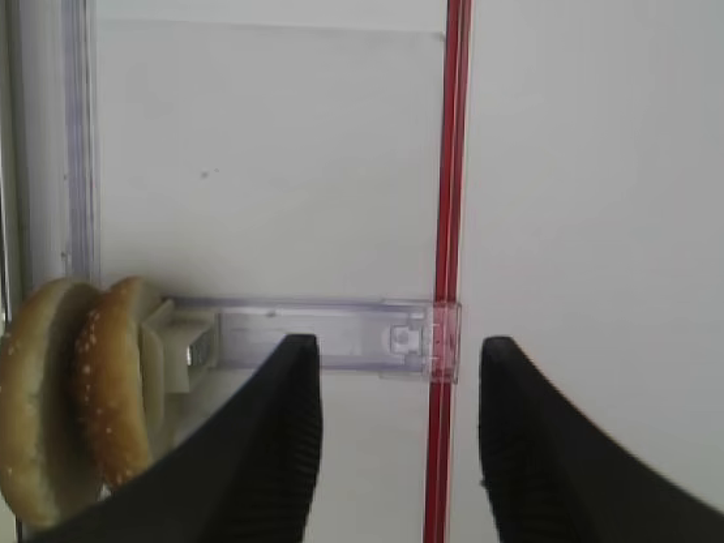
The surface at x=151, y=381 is 2.5 in above the table.
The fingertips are 6.6 in off the table.
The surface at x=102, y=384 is 3.1 in above the table.
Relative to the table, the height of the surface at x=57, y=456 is 3.2 in.
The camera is 11.2 in above the table.
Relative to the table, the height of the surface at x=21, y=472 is 3.6 in.
